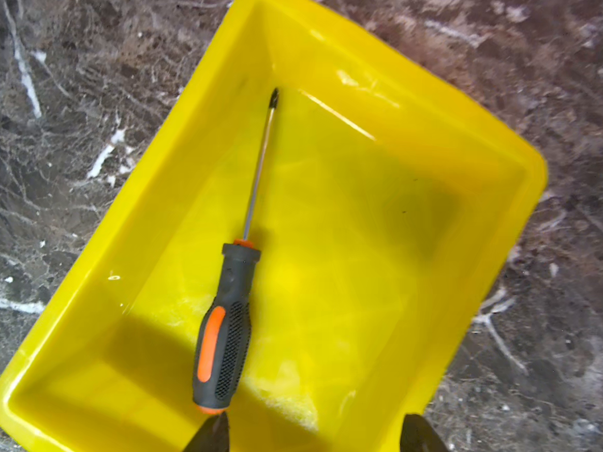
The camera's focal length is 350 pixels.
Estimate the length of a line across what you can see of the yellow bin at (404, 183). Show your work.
True size ≈ 17.9 cm
Opposite edges: (117, 197), (433, 393)
Apparent size = √((433 − 117)² + (393 − 197)²) = 372 px
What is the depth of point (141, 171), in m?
0.18
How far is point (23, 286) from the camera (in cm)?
24.5
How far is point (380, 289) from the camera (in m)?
0.24
